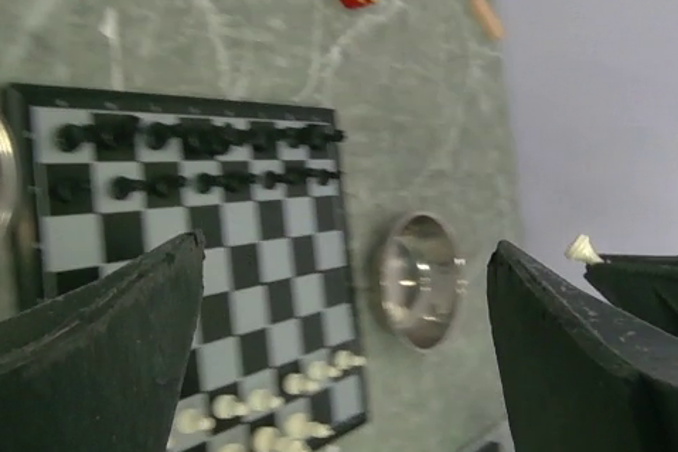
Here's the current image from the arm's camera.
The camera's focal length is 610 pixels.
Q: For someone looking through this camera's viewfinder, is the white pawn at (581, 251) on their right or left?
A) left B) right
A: B
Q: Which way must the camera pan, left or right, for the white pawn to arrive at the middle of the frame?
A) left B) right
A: B
